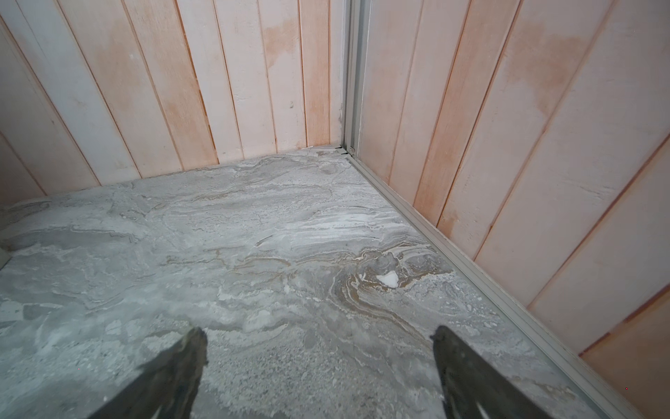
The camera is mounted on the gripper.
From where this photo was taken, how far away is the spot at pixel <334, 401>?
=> I'd say 161 mm.
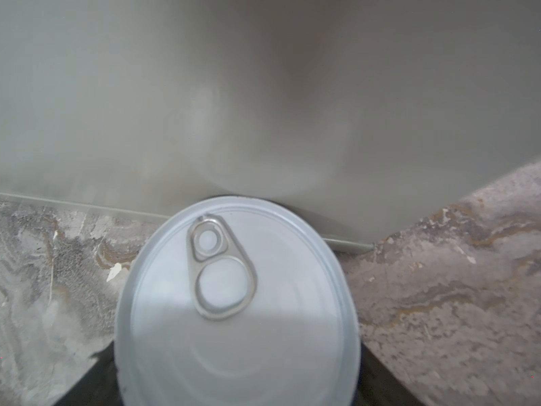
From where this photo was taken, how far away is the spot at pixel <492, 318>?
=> I'd say 128 mm.
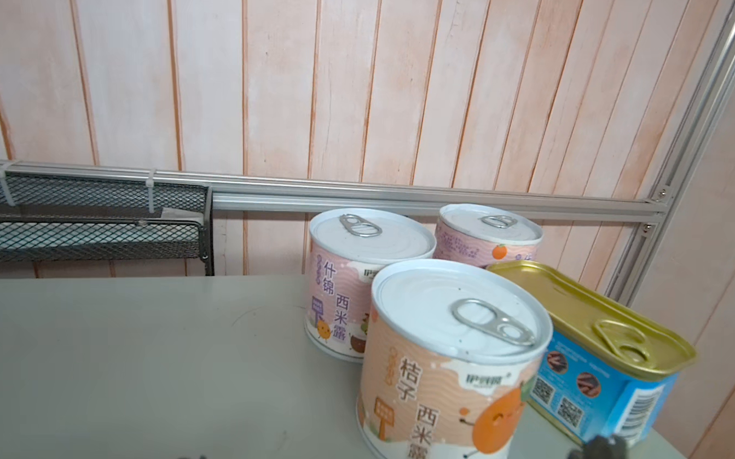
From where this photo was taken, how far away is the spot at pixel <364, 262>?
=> I'd say 186 mm.
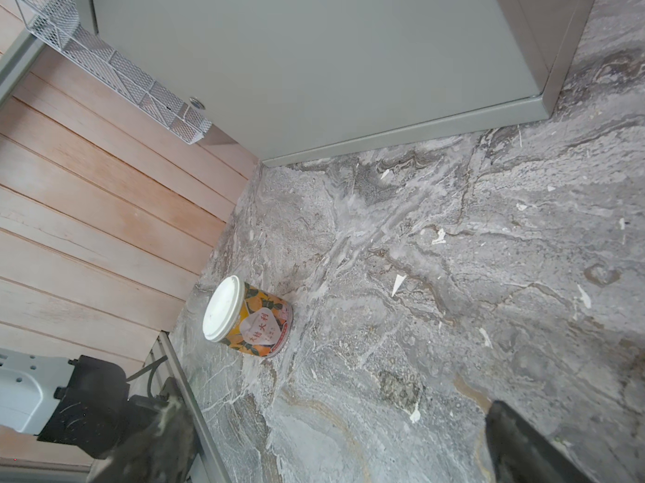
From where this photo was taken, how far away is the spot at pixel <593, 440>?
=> I'd say 133 mm.
